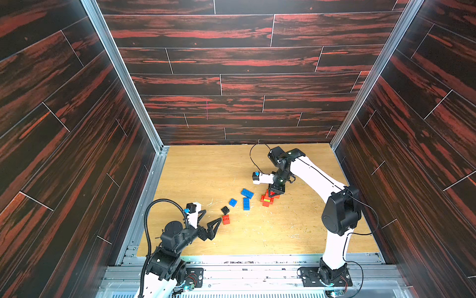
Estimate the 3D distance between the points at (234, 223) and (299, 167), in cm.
46.6
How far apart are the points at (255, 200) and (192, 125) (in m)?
0.588
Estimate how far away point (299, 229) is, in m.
0.881
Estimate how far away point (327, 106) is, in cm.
101.7
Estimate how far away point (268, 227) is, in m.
0.890
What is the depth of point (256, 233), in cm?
87.0
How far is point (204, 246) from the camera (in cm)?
83.8
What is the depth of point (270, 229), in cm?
88.8
